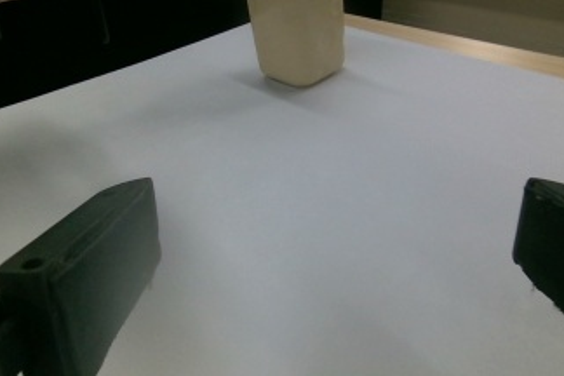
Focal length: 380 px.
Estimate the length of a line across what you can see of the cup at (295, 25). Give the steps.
Physical span ≈ 9.6 cm
Edge pixels: (253, 29), (341, 22)
Apparent span = √((341 − 253)² + (29 − 22)²) = 88 px
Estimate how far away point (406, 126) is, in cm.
34.4
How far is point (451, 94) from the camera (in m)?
0.376
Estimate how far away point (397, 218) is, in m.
0.257
